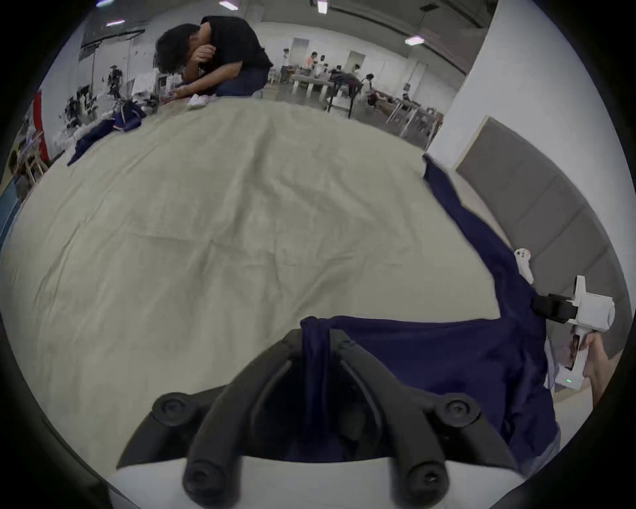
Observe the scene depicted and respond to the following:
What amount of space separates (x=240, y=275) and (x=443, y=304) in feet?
0.763

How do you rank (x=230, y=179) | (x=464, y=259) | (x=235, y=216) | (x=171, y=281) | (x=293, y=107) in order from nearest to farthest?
(x=171, y=281)
(x=235, y=216)
(x=230, y=179)
(x=464, y=259)
(x=293, y=107)

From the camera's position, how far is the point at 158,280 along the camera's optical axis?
127 mm

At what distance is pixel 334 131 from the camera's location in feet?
1.451

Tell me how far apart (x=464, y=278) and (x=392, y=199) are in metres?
0.178

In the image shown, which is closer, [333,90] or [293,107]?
[293,107]

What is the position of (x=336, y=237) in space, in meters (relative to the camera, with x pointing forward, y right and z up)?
(0.208, 0.020, 0.020)

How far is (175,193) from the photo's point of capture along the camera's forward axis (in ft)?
0.604

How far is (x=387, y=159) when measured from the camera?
41.7cm

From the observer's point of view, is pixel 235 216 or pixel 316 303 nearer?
pixel 316 303

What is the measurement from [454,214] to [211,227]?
0.447 metres

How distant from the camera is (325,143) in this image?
1.197 feet

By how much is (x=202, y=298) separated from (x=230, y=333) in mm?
38

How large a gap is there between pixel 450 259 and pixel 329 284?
8.50 inches

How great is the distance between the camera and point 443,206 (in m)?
0.356

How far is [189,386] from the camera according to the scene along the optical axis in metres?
0.093

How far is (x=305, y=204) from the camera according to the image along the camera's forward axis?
0.742ft

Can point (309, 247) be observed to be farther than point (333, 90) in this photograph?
No

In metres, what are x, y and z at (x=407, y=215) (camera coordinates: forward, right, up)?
(0.280, 0.144, 0.064)

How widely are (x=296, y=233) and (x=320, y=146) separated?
0.251 meters

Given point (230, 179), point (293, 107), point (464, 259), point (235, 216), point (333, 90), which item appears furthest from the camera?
point (333, 90)

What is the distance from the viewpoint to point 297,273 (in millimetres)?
171

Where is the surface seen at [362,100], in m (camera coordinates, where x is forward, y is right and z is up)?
(5.052, 1.551, 5.460)
